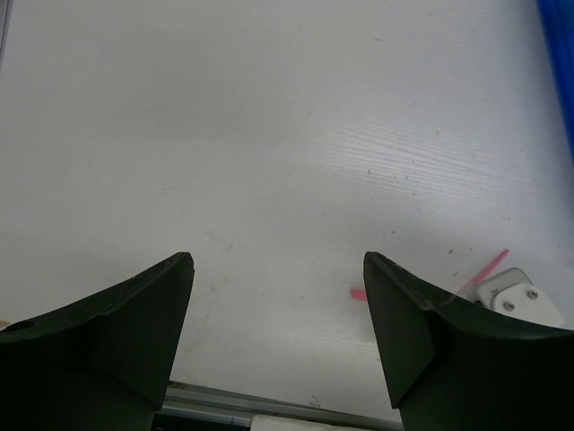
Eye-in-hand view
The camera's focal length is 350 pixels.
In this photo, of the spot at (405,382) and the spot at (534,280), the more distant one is the spot at (534,280).
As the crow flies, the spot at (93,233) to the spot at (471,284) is 430mm.
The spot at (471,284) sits 402mm from the camera.
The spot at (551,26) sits 384mm from the camera.
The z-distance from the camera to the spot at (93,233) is 383mm.
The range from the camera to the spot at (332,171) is 391mm.
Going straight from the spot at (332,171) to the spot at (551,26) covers 289mm.
